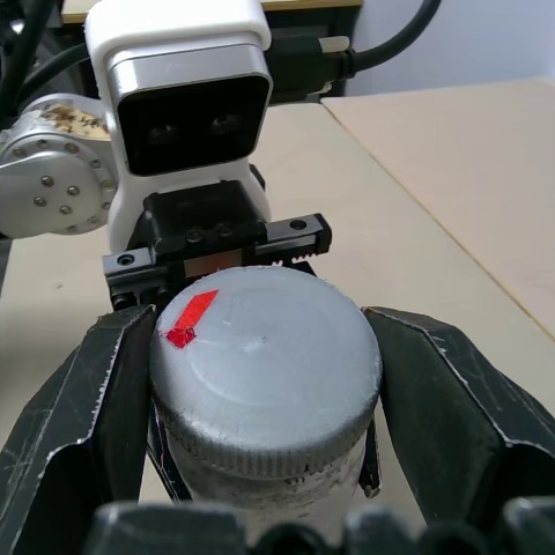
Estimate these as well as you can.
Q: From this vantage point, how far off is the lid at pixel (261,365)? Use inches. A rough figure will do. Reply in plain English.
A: Seen from the camera, the lid at pixel (261,365) lies at a depth of 3 inches.
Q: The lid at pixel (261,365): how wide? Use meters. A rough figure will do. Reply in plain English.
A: The real-world width of the lid at pixel (261,365) is close to 0.04 meters.
